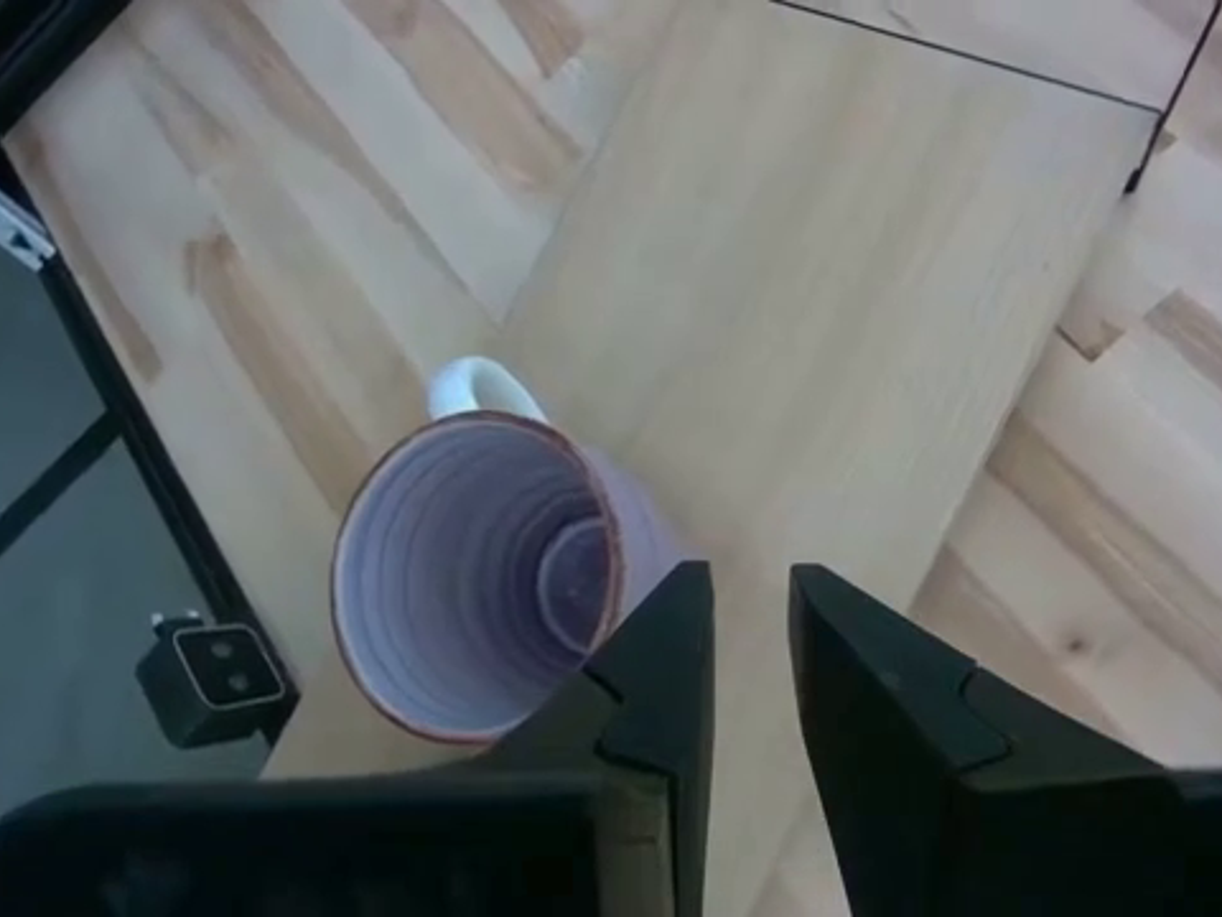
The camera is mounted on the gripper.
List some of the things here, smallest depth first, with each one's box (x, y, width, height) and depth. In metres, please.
1. white ceramic mug: [331, 357, 356, 387], 0.282 m
2. wooden board: [494, 0, 659, 914], 0.314 m

